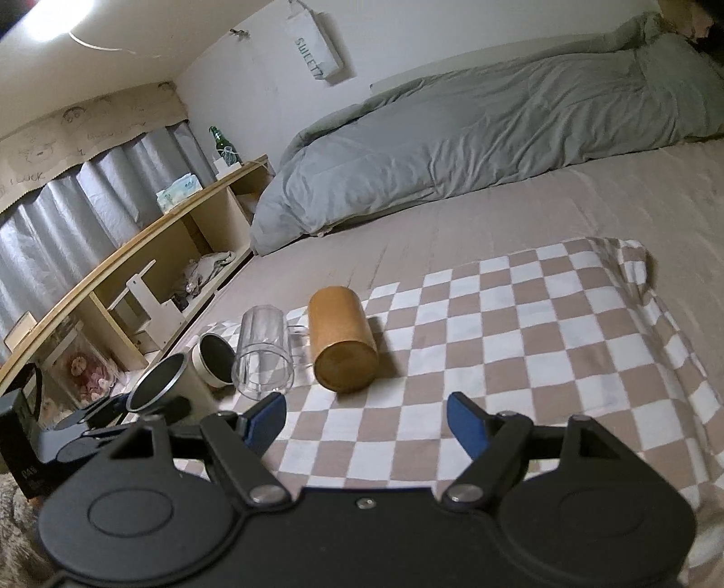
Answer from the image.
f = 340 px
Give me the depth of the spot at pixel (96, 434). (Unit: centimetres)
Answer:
It's 20 centimetres away.
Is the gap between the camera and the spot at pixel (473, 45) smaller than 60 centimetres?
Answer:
Nope.
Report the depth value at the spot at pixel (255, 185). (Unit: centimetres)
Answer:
Roughly 140 centimetres.
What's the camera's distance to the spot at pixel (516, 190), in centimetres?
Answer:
Looks like 77 centimetres.
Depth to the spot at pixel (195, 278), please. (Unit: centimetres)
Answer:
102 centimetres from the camera.
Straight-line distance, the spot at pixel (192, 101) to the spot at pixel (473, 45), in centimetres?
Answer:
It comes to 128 centimetres.
